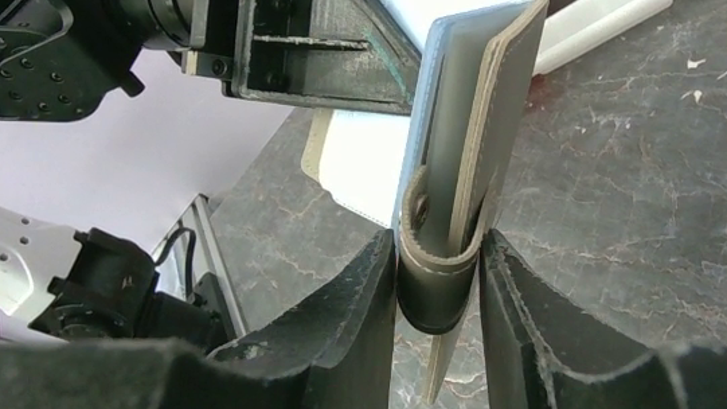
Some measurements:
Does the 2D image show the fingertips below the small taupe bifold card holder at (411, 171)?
Yes
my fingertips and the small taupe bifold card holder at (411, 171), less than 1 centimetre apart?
No
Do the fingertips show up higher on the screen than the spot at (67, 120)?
No
